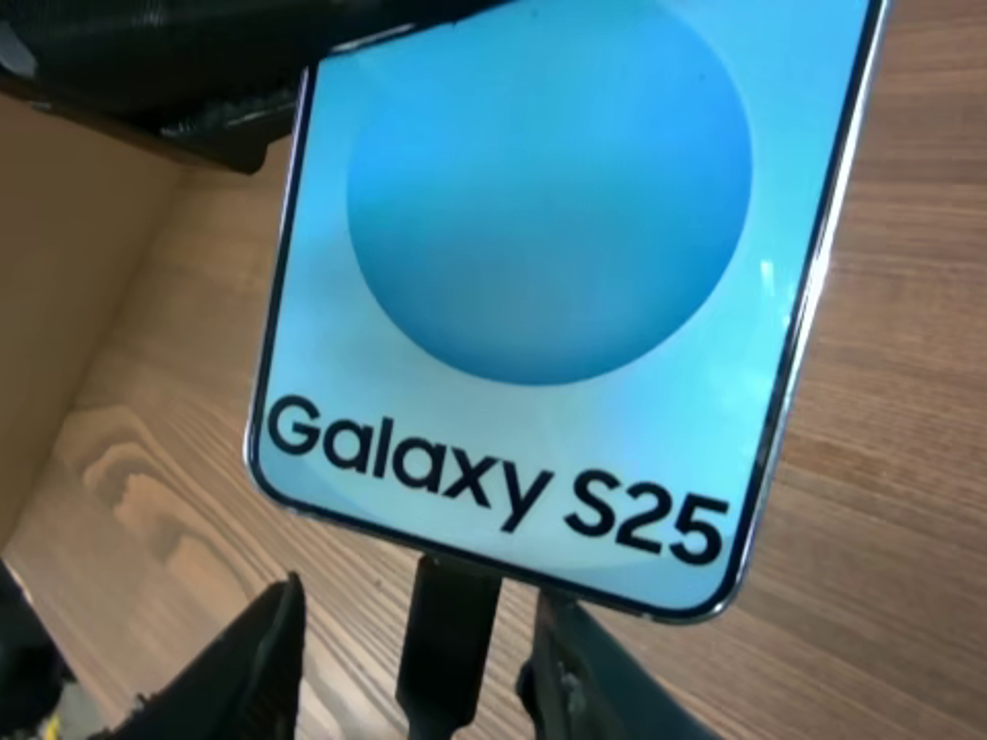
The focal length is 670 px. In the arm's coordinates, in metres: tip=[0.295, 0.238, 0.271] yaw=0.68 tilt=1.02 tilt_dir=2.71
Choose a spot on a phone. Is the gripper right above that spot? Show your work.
Phone: at (574, 155)
Spot straight below the gripper: (430, 614)
Error right in the image: about 0.037 m
Error up in the image: about 0.050 m
Image right, in the arm's axes = (cos(yaw), sin(yaw)) = (cos(0.68), sin(0.68)) = (0.778, 0.629)
Image up, in the arm's axes = (-sin(yaw), cos(yaw)) = (-0.629, 0.778)
Move = error right * image right + error up * image up = 0.037 * (0.778, 0.629) + 0.050 * (-0.629, 0.778) = (-0.003, 0.062) m
Goal = tip + move = (0.295, 0.238) + (-0.003, 0.062) = (0.292, 0.300) m
Distance to move = sqrt((-0.003)^2 + 0.062^2) = 0.062 m
Lined up (within 0.02 m)? 0.062 >= 0.02, so no
